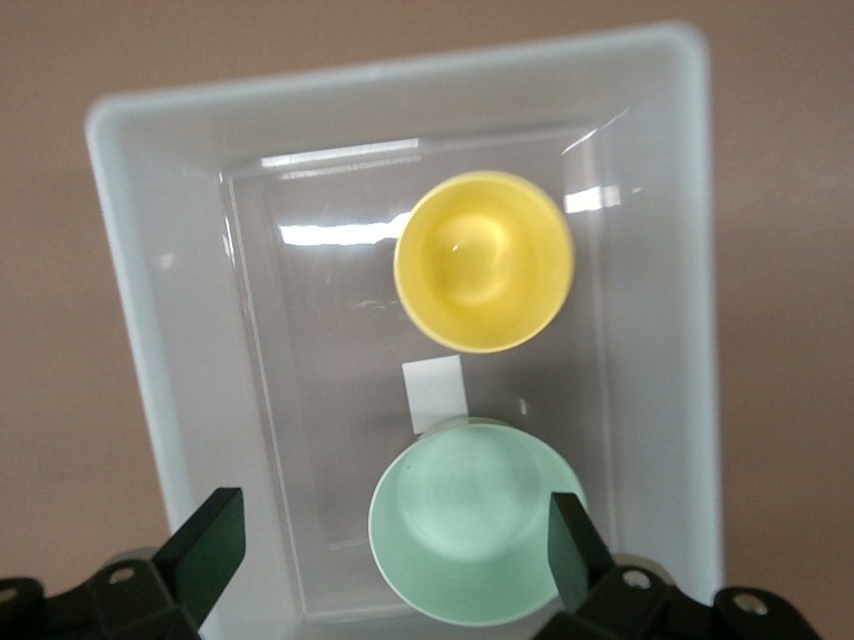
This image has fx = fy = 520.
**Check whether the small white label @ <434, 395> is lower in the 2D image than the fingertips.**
No.

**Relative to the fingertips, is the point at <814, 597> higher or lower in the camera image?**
Lower.

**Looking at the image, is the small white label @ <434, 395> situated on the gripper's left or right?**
Right.

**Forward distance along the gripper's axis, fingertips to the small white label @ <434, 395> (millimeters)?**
158 millimeters.

